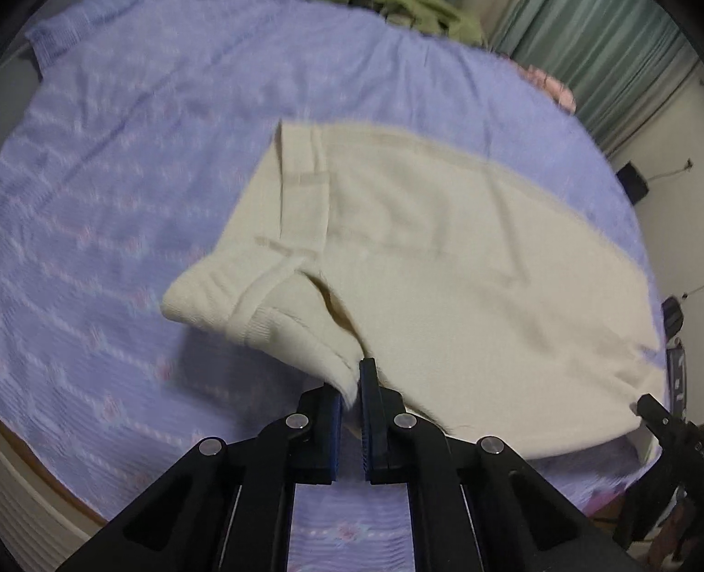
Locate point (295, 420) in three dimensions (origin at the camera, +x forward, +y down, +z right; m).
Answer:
(0.079, 0.041, -0.017)

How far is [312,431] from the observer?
0.251 feet

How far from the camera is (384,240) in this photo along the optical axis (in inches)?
10.01

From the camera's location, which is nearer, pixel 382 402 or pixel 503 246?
pixel 382 402

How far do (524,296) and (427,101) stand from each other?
0.360 metres

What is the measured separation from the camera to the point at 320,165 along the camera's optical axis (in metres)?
0.276

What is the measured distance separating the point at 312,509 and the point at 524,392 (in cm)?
21.2

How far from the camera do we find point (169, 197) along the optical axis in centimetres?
24.9

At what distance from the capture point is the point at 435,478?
5.5 cm

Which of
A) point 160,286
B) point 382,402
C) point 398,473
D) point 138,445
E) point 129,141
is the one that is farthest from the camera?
point 129,141

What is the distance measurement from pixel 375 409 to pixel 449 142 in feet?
1.308

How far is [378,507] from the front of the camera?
7.12 inches

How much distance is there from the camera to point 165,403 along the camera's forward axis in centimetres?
17.4

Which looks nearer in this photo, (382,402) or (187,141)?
(382,402)

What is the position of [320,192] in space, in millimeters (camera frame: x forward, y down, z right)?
(262, -91, -31)

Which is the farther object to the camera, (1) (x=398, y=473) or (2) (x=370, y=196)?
(2) (x=370, y=196)

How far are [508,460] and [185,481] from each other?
87 millimetres

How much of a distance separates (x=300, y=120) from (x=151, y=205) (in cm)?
21.0

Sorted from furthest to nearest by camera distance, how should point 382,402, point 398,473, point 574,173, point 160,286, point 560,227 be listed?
point 574,173, point 560,227, point 160,286, point 382,402, point 398,473

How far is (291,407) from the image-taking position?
201 millimetres

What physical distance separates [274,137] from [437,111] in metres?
0.278

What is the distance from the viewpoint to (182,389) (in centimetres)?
18.4

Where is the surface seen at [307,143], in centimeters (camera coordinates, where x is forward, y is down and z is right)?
(28.6, -16.0, -5.0)
